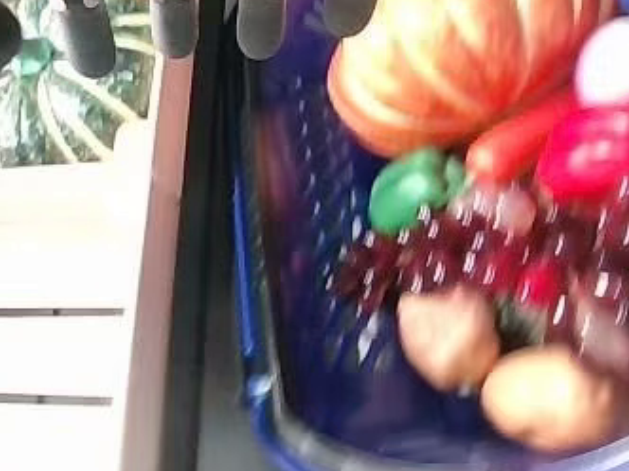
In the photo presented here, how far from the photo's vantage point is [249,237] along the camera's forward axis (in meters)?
0.45

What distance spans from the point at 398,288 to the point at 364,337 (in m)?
0.05

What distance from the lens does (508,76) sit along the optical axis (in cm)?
45.8

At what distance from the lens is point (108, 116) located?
43.7cm

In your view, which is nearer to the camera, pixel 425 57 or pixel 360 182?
pixel 425 57

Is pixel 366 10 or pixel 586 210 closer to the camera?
pixel 366 10

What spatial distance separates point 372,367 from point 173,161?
0.695 ft

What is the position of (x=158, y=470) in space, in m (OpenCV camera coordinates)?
(-0.095, 0.142, 0.366)

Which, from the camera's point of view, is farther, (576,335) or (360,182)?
(360,182)

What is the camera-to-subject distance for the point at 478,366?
18.61 inches

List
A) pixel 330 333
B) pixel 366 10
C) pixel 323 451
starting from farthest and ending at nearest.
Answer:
1. pixel 330 333
2. pixel 323 451
3. pixel 366 10

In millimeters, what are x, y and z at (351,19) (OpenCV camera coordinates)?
(10, -61, 170)

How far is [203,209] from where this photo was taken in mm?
467

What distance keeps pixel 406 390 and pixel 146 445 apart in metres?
0.20

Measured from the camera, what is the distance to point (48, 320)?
0.53 m

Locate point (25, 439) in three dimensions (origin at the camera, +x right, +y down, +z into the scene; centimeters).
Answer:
(-24.6, 17.5, 49.6)

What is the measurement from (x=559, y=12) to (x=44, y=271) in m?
0.48

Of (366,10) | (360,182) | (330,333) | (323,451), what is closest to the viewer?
(366,10)

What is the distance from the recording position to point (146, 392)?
0.36m

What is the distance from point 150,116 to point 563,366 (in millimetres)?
328

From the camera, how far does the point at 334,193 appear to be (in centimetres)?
53.6

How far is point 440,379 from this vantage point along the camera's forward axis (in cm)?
47.2

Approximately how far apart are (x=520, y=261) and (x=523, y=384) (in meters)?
0.09
